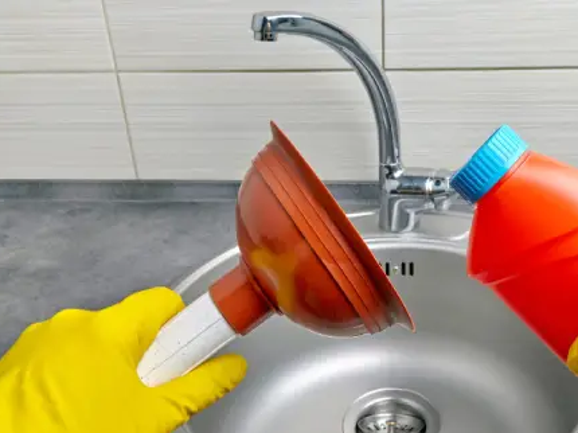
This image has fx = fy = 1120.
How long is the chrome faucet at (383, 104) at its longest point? I make the chrome faucet at (383, 104) about 0.232m.
